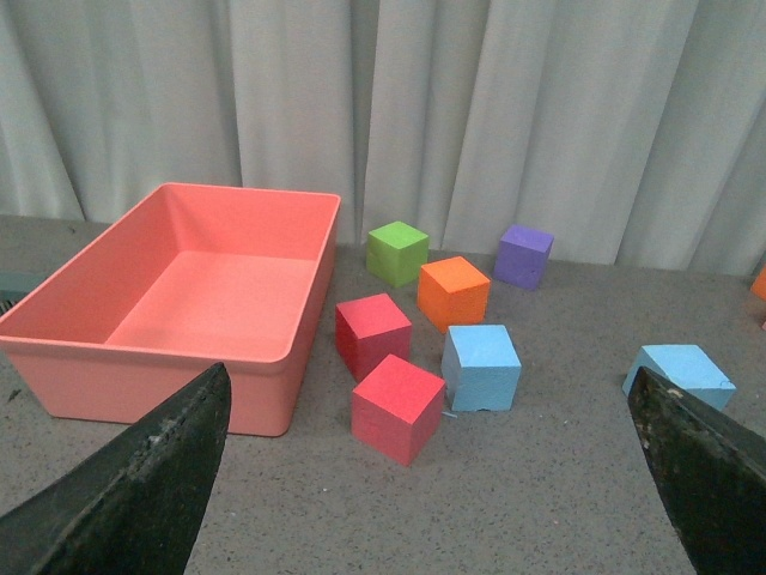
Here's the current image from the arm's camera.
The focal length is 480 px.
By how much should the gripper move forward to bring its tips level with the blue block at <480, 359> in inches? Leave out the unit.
10.7
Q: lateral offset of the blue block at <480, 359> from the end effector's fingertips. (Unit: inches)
right: 3.2
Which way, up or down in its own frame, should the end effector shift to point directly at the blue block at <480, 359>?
down
